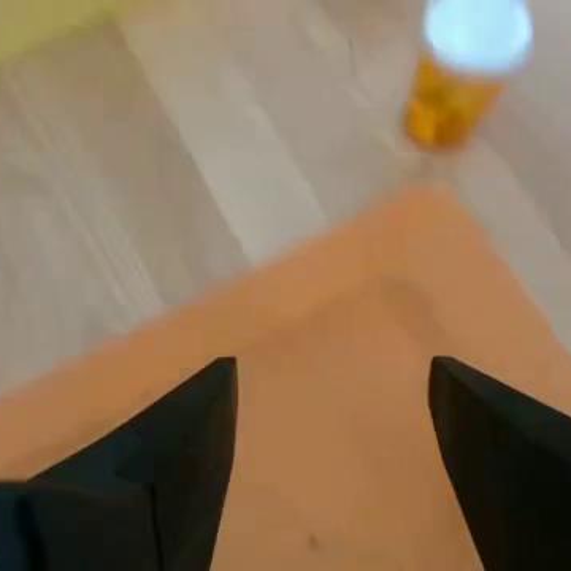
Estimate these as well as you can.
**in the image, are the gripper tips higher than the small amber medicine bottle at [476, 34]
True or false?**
False.

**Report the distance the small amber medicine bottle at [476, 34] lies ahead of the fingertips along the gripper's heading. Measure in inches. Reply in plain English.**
Measured along the approach axis, the fingertips are short of the small amber medicine bottle at [476, 34] by 5.4 in.

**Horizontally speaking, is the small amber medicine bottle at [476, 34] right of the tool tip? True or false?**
True.

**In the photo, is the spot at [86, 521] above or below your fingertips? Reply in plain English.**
In the photo, the spot at [86, 521] is below the fingertips.

